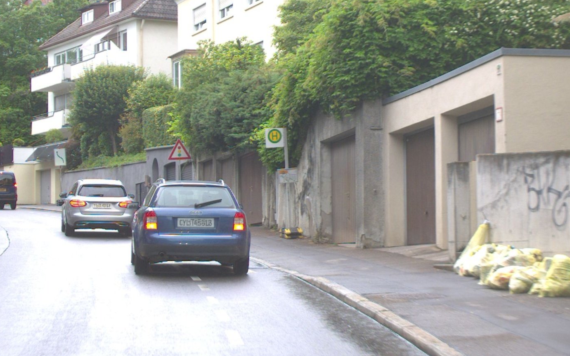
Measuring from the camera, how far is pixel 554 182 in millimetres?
16733

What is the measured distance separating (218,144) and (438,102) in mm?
18600

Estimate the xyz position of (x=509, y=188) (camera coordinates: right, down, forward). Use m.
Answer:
(2.97, 0.13, 18.74)

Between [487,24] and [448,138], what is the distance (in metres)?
4.15

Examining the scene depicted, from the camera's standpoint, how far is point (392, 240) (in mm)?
27908

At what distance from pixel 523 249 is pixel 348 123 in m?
13.7

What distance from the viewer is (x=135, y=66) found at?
68.7 m

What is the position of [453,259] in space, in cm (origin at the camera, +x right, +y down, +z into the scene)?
(260, 125, 2195)

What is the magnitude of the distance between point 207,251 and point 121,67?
49377 mm

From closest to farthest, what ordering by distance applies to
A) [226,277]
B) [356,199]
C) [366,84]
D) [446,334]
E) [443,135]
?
1. [446,334]
2. [226,277]
3. [443,135]
4. [366,84]
5. [356,199]

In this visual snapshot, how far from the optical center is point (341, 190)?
105 feet

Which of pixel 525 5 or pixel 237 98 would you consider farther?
pixel 237 98

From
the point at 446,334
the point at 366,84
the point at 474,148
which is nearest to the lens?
the point at 446,334

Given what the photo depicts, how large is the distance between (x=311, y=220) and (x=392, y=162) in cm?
669

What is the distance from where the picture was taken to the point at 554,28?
91.3 feet

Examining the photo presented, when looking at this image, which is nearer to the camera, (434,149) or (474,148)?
(474,148)

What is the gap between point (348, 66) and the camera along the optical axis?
27962mm

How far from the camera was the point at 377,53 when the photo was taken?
90.4 ft

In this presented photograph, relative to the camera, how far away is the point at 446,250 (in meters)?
24.1

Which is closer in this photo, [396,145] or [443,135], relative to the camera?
[443,135]

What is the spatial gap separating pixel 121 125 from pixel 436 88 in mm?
45857

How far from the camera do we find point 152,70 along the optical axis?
68863 mm

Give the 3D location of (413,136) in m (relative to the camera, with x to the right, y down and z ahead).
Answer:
(2.52, -0.81, 27.66)
